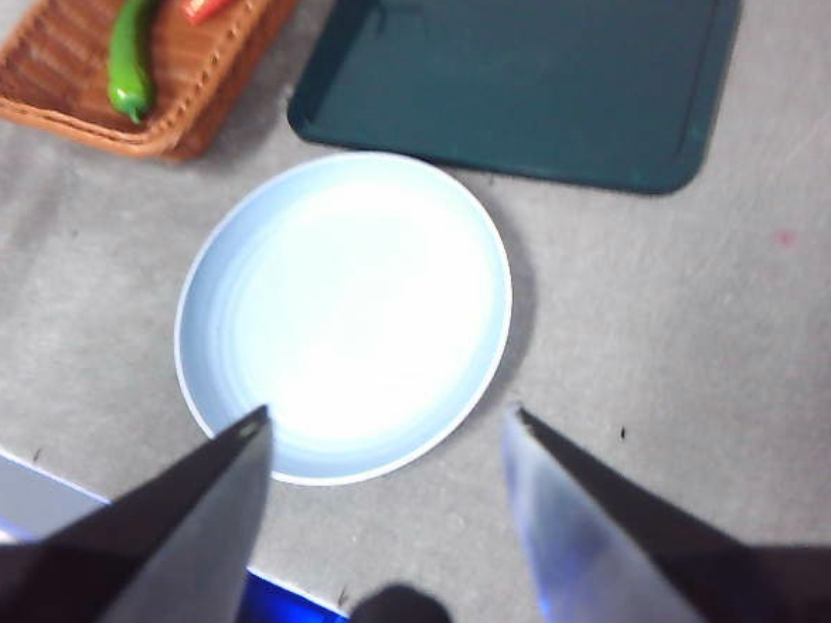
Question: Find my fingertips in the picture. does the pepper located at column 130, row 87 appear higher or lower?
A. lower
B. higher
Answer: B

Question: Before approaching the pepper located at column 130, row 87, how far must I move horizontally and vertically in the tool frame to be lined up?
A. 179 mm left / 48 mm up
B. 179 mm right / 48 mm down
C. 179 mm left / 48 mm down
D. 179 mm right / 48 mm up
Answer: A

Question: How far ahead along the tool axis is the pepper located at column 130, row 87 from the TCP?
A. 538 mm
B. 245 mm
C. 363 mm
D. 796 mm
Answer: C

